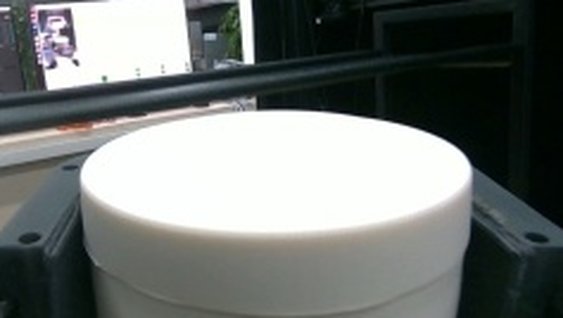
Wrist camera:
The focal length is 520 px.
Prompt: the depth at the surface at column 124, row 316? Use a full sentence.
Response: In camera coordinates, the surface at column 124, row 316 has a depth of 0.073 meters.

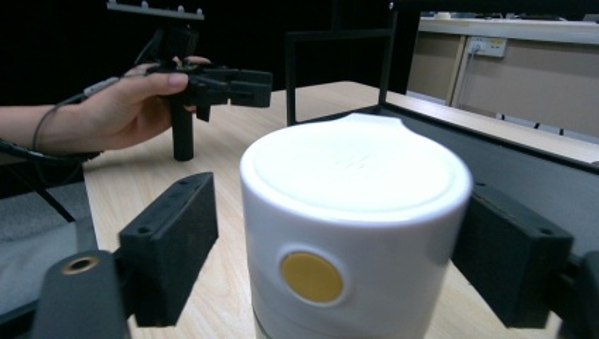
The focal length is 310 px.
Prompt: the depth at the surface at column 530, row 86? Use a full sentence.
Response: In camera coordinates, the surface at column 530, row 86 has a depth of 1.236 meters.

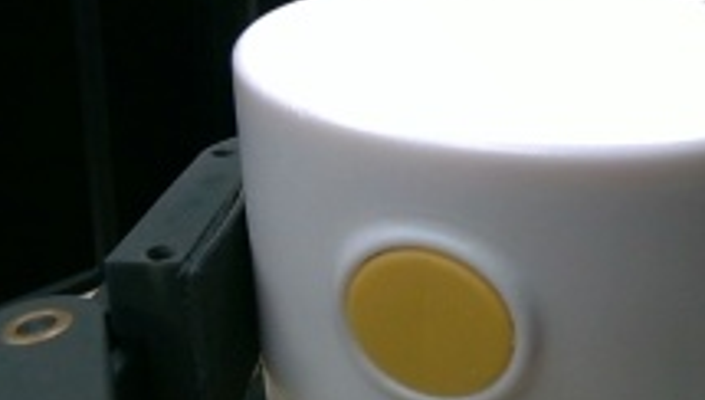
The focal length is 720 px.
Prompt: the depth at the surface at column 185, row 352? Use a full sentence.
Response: In camera coordinates, the surface at column 185, row 352 has a depth of 0.073 meters.

